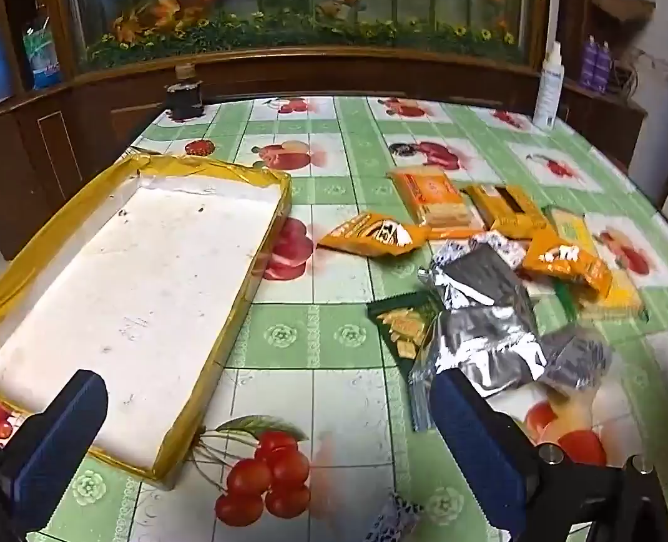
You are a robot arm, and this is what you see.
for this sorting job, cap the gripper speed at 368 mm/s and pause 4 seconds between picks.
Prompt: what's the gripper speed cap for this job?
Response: 368 mm/s

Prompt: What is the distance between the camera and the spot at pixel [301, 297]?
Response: About 11.5 in

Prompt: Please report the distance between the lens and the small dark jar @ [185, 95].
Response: About 21.8 in

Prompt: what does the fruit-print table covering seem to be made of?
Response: plastic

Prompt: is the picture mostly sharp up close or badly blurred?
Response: mostly sharp, slightly soft

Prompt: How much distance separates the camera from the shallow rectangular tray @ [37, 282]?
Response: About 9.9 in

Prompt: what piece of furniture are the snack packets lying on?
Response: table

